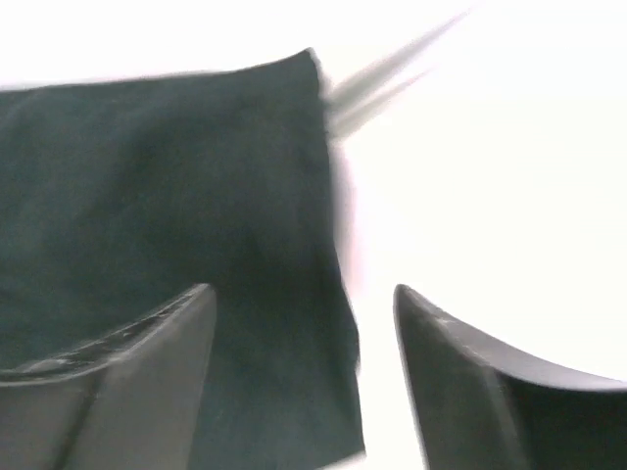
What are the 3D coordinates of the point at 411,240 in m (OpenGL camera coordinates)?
(0.070, -0.001, -0.273)

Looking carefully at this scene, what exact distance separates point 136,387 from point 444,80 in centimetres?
23.3

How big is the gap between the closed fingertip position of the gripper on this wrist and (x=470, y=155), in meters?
0.15

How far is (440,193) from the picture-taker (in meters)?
0.25

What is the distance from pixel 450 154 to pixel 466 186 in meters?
0.02

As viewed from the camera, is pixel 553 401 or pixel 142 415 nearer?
pixel 553 401

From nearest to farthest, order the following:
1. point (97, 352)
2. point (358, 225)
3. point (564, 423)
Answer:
point (564, 423), point (97, 352), point (358, 225)

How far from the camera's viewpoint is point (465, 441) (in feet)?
0.28

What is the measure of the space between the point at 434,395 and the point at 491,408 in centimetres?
3.4

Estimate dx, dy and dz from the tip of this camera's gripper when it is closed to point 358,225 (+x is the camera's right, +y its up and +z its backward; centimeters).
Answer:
(4.0, 3.0, -16.0)

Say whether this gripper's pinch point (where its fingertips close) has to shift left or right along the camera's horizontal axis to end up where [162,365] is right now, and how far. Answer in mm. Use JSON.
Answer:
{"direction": "left", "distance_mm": 35}

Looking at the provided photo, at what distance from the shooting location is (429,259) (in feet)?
0.87

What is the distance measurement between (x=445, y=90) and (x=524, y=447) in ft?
0.72

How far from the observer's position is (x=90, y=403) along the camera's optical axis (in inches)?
2.59

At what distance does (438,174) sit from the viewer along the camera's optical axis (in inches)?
9.83

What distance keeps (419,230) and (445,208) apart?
0.03 meters

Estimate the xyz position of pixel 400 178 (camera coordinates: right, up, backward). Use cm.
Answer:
(6.1, 4.2, -27.0)

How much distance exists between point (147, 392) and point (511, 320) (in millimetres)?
211

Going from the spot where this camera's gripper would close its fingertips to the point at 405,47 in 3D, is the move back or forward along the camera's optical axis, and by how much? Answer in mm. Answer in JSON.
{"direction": "forward", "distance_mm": 86}

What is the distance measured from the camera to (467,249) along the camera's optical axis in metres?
0.24

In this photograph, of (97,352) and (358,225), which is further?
(358,225)

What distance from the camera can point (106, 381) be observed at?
0.07 meters

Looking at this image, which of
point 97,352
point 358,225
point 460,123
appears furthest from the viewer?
point 358,225

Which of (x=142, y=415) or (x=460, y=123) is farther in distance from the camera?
(x=460, y=123)

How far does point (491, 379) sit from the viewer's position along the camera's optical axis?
7.4 centimetres

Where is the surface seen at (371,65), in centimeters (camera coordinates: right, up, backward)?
(3.8, 11.3, -24.9)

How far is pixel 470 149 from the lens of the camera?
0.761 feet
